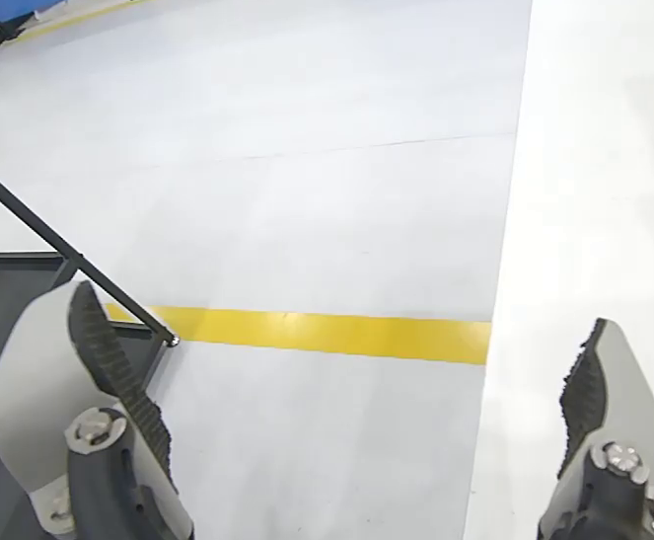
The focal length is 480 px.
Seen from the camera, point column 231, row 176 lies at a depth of 152.5 centimeters.
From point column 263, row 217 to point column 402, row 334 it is 56.9 centimeters.
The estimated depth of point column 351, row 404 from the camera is 94.2 centimeters.
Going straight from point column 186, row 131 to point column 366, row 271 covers 103.0 centimeters.
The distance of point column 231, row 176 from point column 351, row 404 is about 88.5 centimeters.
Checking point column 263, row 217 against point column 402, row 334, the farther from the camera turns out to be point column 263, row 217.
